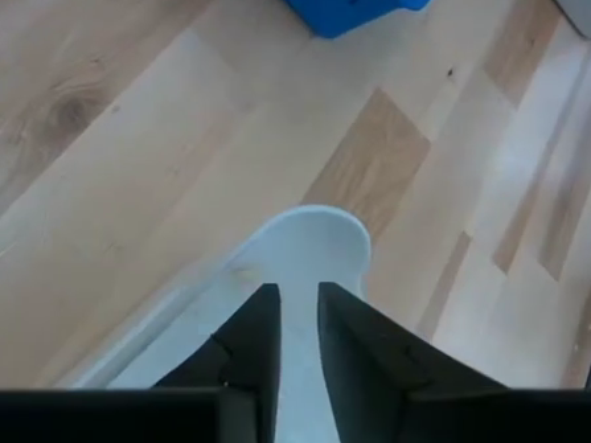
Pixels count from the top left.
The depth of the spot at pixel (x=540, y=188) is 29 centimeters.
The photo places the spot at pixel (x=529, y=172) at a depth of 29 centimeters.
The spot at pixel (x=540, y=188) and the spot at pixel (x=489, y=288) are 9 centimeters apart.
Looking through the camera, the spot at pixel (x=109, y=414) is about 3 centimeters away.
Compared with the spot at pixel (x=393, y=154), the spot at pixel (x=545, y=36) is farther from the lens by 9 centimeters.
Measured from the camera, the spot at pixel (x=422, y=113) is 25 centimeters away.
